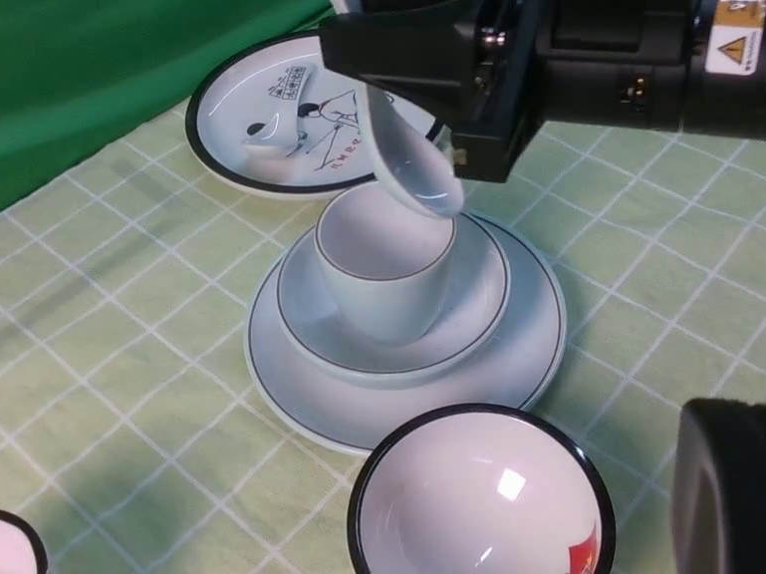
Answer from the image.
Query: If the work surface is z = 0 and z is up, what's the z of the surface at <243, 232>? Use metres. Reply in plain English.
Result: Its height is 0.00 m.
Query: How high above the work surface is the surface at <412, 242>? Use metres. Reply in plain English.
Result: It's 0.07 m up.
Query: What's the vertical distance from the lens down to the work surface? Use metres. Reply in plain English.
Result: The camera is at 0.42 m.
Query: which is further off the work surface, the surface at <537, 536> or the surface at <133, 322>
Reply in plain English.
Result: It's the surface at <537, 536>.
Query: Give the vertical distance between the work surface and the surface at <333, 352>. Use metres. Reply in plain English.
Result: Its height is 0.04 m.
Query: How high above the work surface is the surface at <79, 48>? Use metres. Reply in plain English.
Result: Its height is 0.07 m.
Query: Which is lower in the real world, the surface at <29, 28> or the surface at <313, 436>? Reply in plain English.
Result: The surface at <313, 436> is lower.
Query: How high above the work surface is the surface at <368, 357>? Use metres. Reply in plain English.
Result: Its height is 0.03 m.
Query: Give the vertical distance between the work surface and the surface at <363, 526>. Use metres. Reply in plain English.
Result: Its height is 0.05 m.
